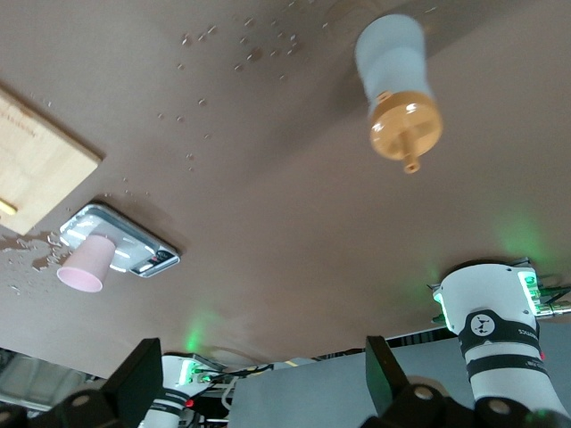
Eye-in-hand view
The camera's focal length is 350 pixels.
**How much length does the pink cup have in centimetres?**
9.8

